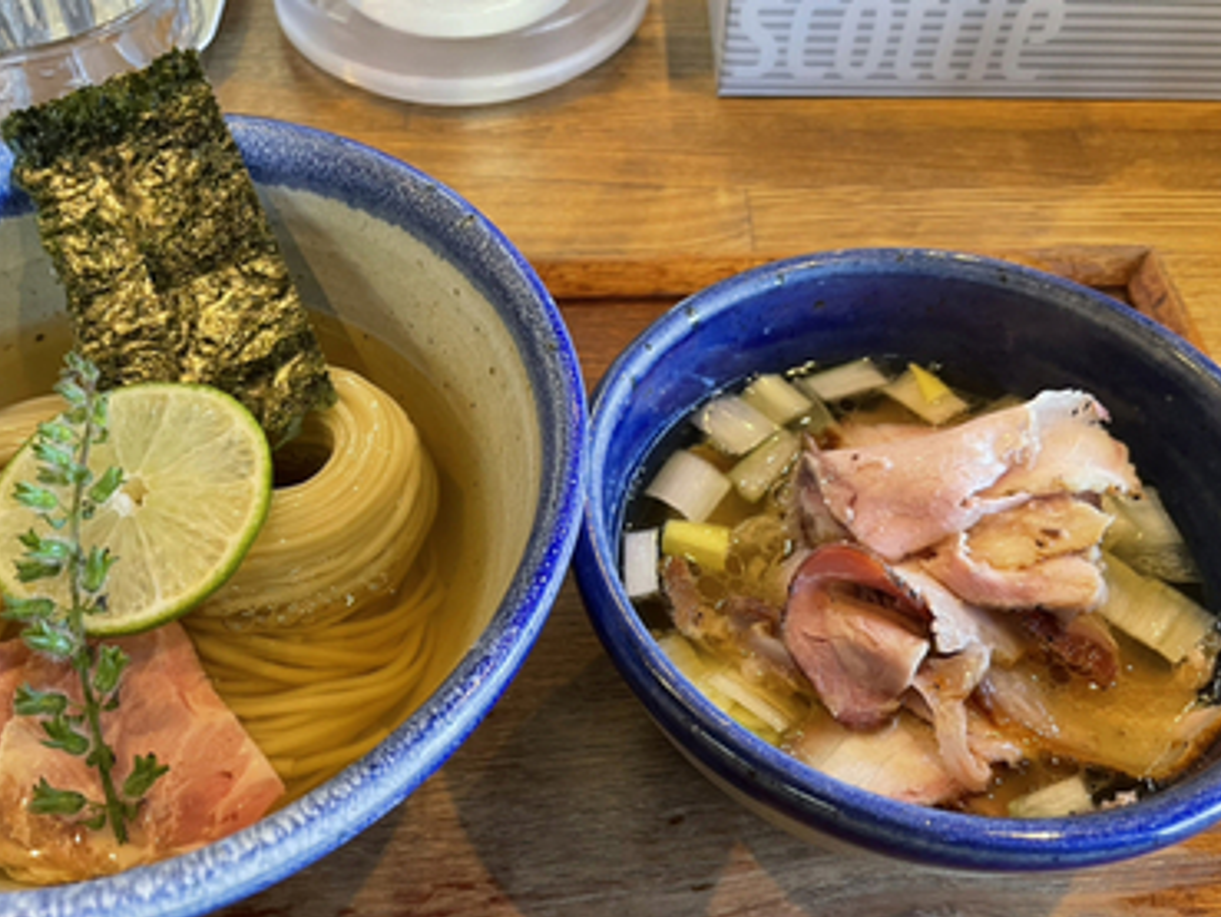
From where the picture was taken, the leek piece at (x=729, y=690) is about 30.8 cm away.
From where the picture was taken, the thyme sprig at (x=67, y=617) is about 26.9 cm away.
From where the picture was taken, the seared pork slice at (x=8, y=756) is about 27.9 cm away.
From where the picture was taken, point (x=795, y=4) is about 42.6 cm away.
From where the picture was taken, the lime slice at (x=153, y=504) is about 29.0 cm away.
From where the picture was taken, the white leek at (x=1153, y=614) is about 32.1 cm away.
